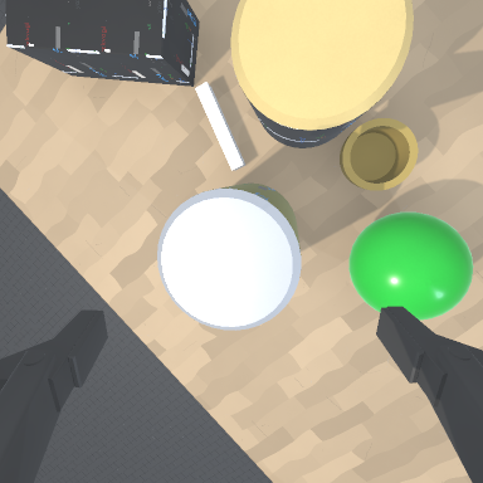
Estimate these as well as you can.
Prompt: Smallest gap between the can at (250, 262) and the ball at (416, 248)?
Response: ~3.7 cm

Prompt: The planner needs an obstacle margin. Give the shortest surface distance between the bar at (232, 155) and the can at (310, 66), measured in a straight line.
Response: ~2.3 cm

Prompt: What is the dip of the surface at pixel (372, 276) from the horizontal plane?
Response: ~48 deg

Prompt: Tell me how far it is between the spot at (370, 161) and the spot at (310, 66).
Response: ~11.9 cm

